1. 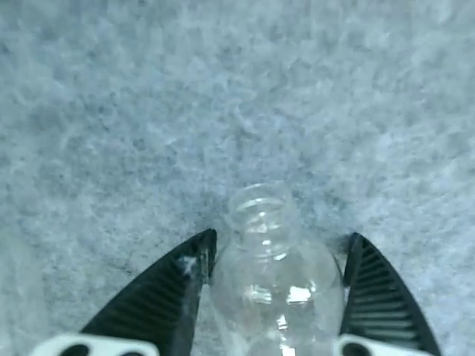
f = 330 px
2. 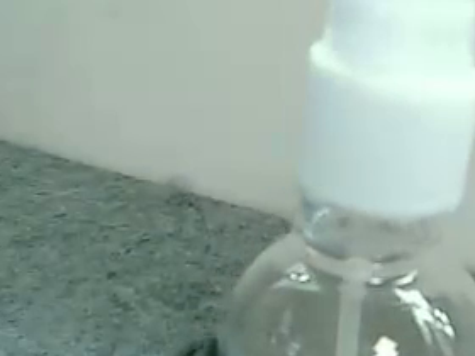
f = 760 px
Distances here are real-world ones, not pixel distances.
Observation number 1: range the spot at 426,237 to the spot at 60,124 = 0.130 m
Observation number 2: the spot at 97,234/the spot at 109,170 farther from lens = the spot at 109,170
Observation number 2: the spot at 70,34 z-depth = 0.334 m
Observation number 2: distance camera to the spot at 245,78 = 0.301 m
